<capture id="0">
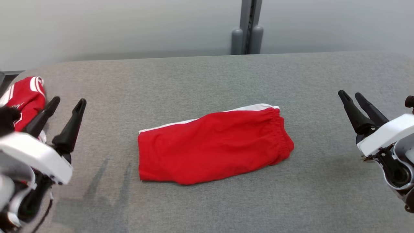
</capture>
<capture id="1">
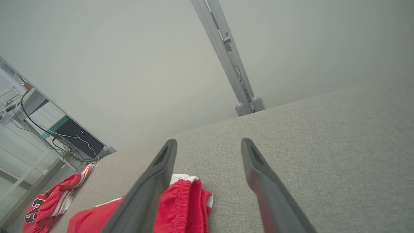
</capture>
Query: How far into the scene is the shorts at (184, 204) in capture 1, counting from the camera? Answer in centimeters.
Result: 21.5 centimetres
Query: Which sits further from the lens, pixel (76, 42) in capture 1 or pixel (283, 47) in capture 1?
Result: pixel (76, 42) in capture 1
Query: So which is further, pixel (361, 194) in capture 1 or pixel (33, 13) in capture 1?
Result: pixel (33, 13) in capture 1
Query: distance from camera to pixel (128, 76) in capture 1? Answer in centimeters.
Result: 68.8 centimetres
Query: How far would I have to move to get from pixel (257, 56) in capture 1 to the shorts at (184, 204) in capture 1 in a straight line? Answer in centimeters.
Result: 51.1 centimetres
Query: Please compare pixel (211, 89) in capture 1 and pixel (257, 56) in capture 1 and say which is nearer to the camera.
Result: pixel (257, 56) in capture 1
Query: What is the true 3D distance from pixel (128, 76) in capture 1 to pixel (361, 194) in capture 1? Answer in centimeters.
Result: 77.3 centimetres
